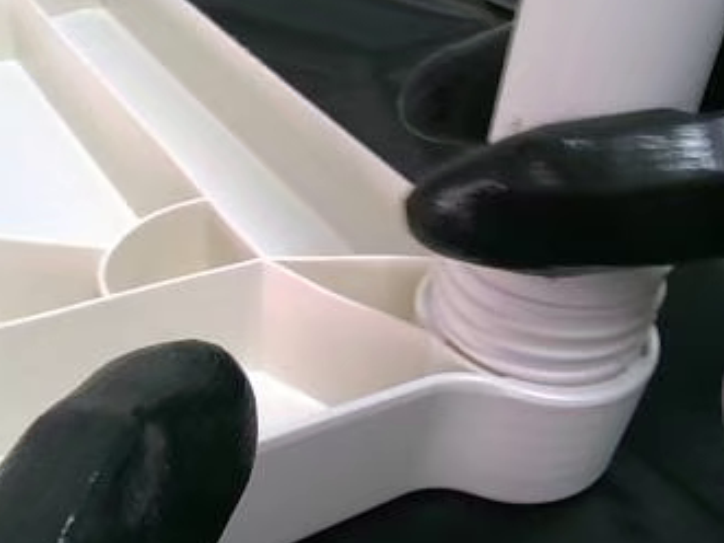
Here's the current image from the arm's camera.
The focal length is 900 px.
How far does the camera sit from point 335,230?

About 25.7cm.

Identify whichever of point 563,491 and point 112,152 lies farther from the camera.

Point 112,152.

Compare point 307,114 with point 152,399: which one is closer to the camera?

Point 152,399.

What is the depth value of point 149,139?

About 24.4cm.

